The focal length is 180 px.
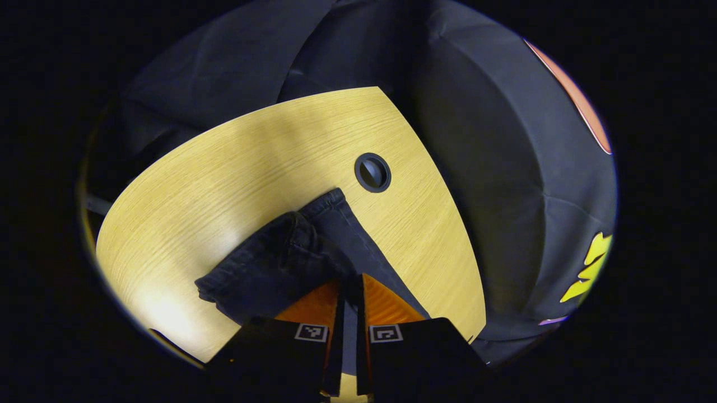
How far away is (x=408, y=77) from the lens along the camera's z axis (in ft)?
0.675

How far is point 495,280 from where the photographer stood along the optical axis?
32.5cm

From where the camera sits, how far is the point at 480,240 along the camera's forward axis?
30.7 centimetres

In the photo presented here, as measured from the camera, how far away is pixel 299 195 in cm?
15.6

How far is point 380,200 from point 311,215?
86 mm

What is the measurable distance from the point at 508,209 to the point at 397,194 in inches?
8.12

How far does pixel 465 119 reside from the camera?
0.195 meters

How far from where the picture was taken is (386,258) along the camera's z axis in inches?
7.47

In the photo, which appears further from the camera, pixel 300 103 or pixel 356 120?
pixel 356 120

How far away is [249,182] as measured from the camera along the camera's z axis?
13.3cm

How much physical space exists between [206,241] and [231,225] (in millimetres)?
29

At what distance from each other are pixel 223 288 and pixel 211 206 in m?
0.077

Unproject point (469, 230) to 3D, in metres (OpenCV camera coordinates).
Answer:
(0.233, 0.060, 0.320)

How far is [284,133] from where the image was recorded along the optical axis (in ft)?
0.512

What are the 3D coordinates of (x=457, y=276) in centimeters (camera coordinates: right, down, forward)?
(19.0, 15.3, 28.0)

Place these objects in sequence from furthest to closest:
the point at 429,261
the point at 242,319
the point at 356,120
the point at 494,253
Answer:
the point at 494,253, the point at 429,261, the point at 356,120, the point at 242,319

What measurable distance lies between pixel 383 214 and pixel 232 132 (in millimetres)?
190

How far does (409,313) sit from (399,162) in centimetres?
20.5

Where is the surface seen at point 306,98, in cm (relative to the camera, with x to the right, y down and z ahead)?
(-6.2, -14.7, 17.4)

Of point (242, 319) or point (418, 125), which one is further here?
point (418, 125)

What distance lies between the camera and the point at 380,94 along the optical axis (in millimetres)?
247

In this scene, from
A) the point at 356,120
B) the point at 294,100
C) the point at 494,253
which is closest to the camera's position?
the point at 294,100
